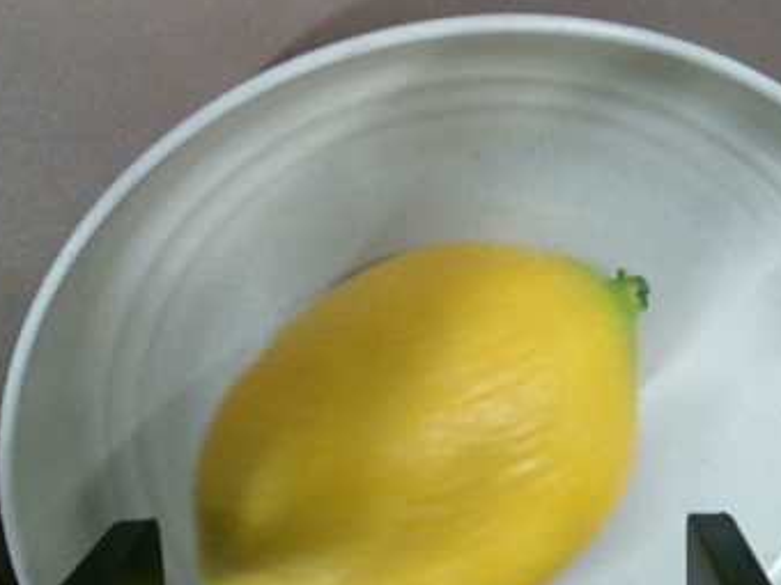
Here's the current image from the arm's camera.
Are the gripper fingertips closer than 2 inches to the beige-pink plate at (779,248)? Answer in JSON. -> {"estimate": false}
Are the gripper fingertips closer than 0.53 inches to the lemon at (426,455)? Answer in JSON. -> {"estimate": false}
